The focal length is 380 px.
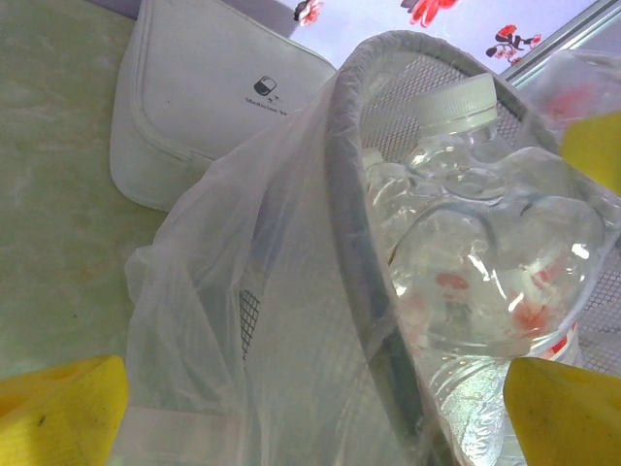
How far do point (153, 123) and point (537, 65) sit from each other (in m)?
0.718

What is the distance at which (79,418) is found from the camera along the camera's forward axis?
0.257 feet

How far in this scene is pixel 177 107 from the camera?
320 millimetres

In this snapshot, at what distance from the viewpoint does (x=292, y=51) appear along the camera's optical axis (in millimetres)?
467

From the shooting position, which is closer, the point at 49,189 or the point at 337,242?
the point at 337,242

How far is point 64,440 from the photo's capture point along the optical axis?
0.074 metres

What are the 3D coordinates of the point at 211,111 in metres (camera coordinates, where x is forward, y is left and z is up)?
(0.341, 0.089, 0.109)

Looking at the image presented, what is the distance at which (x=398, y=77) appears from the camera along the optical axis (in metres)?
0.191

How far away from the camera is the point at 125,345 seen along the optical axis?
30.3cm

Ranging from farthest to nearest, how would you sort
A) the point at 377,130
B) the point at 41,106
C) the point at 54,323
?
the point at 41,106 → the point at 54,323 → the point at 377,130

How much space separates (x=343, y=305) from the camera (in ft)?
0.287

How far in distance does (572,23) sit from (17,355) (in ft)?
2.906

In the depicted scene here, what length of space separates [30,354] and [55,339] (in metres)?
0.017

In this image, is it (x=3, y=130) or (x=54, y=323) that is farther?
(x=3, y=130)

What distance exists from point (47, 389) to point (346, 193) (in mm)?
75

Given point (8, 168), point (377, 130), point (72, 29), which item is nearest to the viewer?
point (377, 130)

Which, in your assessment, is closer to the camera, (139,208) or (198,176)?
(198,176)

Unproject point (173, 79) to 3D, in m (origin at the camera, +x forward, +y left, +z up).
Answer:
(0.331, 0.120, 0.134)

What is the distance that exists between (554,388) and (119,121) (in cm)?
35.4

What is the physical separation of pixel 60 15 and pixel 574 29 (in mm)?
777

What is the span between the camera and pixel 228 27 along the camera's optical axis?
1.344ft

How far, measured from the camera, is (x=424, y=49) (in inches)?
7.21

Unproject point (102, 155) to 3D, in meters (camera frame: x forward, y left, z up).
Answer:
(0.359, 0.198, 0.073)
